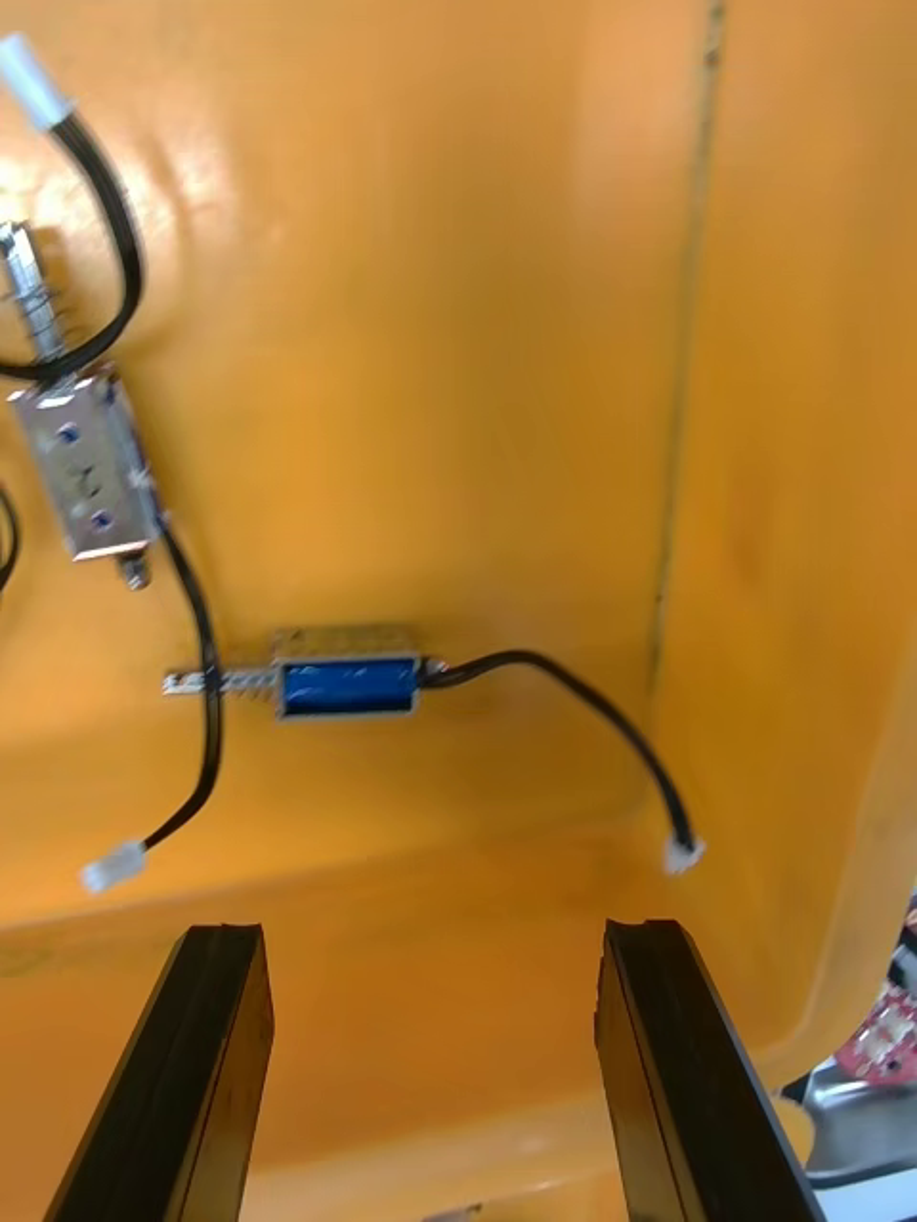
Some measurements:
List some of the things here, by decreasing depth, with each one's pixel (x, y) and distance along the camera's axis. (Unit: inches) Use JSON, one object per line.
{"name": "silver metal part", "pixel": [256, 680], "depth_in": 6.1}
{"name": "silver metal part", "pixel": [134, 569], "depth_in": 5.5}
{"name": "silver metal part", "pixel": [83, 442], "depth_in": 4.8}

